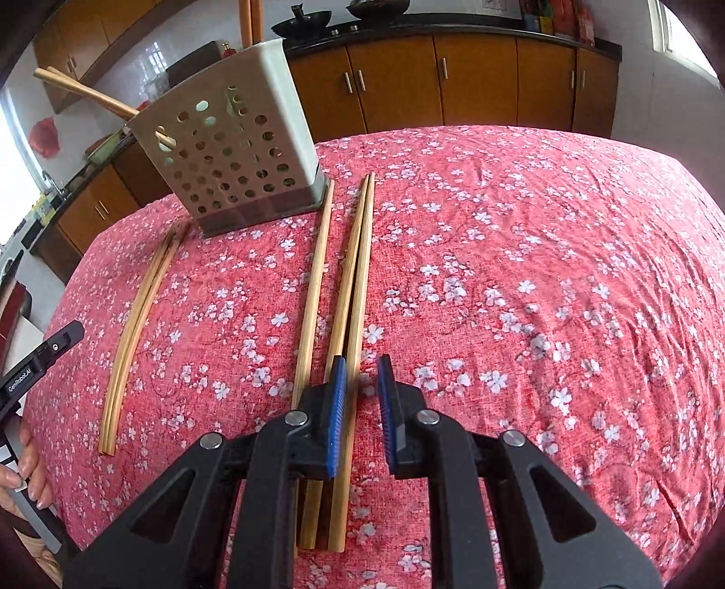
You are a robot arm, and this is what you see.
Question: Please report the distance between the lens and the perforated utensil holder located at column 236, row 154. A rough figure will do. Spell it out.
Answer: seven inches

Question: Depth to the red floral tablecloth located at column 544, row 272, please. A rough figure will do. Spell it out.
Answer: six inches

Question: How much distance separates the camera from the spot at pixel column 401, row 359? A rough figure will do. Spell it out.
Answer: five inches

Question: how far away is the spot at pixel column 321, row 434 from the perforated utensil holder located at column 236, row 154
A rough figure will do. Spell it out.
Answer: eight inches

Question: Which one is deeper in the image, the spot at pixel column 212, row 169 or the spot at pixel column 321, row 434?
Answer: the spot at pixel column 212, row 169

